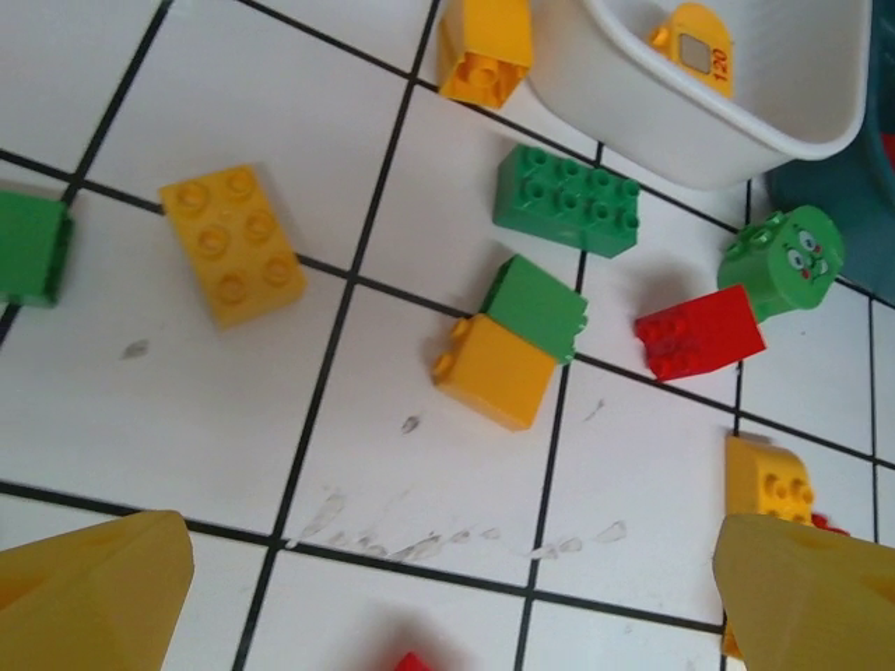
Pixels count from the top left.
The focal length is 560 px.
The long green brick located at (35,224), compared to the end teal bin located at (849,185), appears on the left side in the image.
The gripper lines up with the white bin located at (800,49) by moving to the right.
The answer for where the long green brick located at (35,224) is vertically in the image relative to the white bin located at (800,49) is down.
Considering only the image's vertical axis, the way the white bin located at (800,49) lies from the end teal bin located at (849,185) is up.
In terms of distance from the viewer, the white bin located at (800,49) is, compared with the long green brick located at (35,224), farther.
